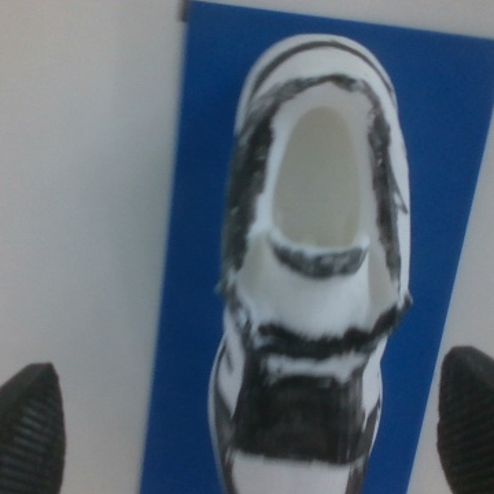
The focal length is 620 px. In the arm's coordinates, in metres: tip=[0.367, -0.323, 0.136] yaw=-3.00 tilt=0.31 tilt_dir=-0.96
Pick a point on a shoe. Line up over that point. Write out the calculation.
Shoe: at (310, 247)
Going straight down, the gripper lands at: (275, 353)
Offset right in the picture: about 0.009 m
Offset up in the picture: about 0.026 m
Picture right, in the arm's axes = (cos(yaw), sin(yaw)) = (cos(-3.00), sin(-3.00)) = (-0.990, -0.141)
Picture up, in the arm's axes = (-sin(yaw), cos(yaw)) = (0.141, -0.990)
Move = offset right * picture right + offset up * picture up = 0.009 * (-0.990, -0.141) + 0.026 * (0.141, -0.990) = (-0.005, -0.027) m
Target = tip + move = (0.367, -0.323) + (-0.005, -0.027) = (0.362, -0.350) m
Distance to move = sqrt((-0.005)^2 + (-0.027)^2) = 0.027 m
Lined up already (within 0.02 m)? 0.027 >= 0.02, so no
